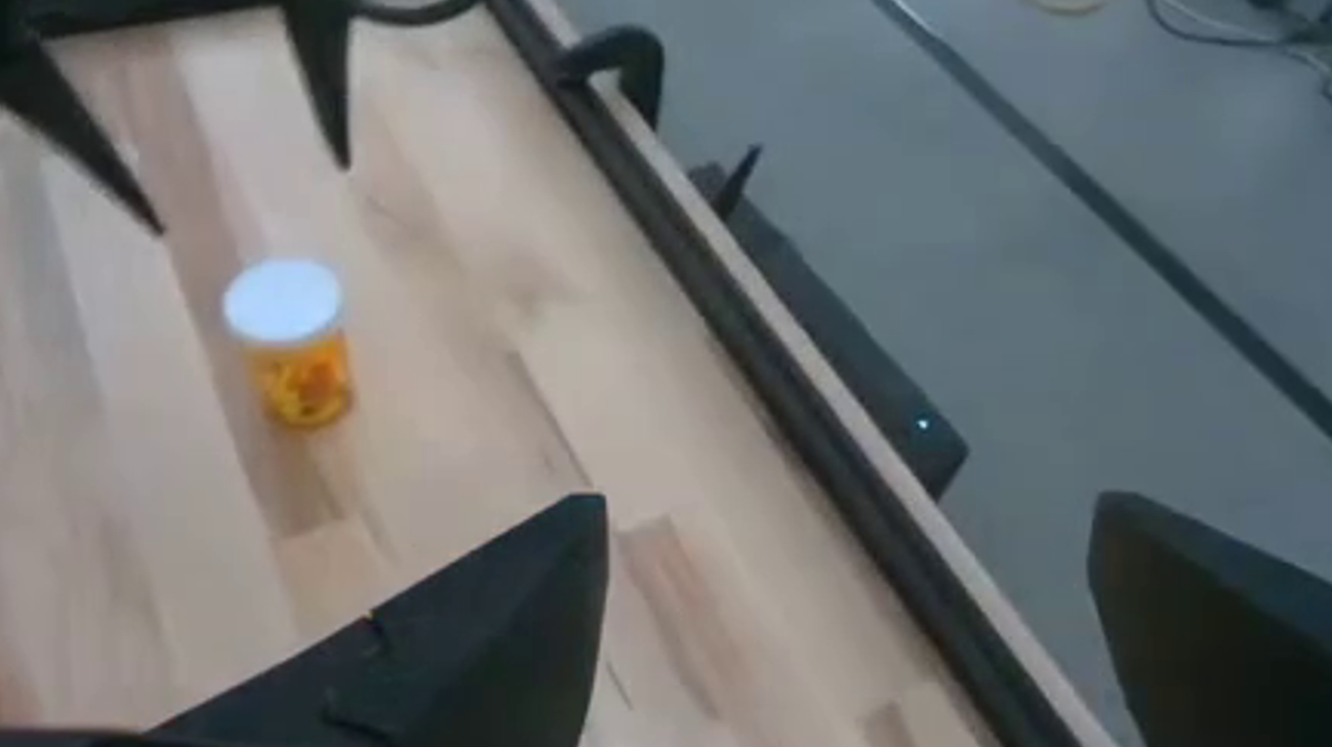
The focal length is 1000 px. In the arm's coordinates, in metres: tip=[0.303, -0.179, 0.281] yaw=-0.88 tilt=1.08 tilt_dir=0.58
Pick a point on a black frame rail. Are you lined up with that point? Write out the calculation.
Black frame rail: at (785, 355)
Where the gripper would land, going straight down: below the picture
Offset right in the picture ≈ 0.060 m
Offset up in the picture ≈ 0.270 m
Picture right, in the arm's axes = (cos(yaw), sin(yaw)) = (cos(-0.88), sin(-0.88)) = (0.637, -0.771)
Picture up, in the arm's axes = (-sin(yaw), cos(yaw)) = (0.771, 0.637)
Move = offset right × picture right + offset up × picture up = 0.060 × (0.637, -0.771) + 0.270 × (0.771, 0.637) = (0.246, 0.126) m
Goal = tip + move = (0.303, -0.179) + (0.246, 0.126) = (0.549, -0.053) m
Distance to move = √(0.246² + 0.126²) = 0.276 m
Lined up (within 0.02 m)? 0.276 ≥ 0.02, so no
